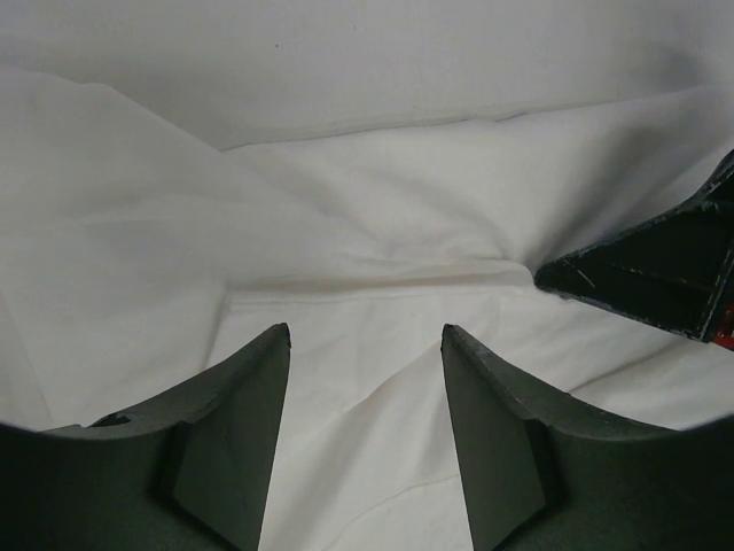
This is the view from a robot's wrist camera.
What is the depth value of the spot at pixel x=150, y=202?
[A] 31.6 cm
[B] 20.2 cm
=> [B] 20.2 cm
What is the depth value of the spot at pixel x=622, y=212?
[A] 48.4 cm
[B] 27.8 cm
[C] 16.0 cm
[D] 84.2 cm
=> [B] 27.8 cm
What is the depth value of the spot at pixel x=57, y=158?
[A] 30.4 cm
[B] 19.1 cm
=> [B] 19.1 cm
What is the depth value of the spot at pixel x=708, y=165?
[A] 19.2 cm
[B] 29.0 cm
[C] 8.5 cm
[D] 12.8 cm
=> [B] 29.0 cm
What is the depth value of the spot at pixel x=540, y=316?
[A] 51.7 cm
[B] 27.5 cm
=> [B] 27.5 cm
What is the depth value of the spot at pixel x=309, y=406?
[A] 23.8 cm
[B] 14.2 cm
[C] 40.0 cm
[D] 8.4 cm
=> [A] 23.8 cm
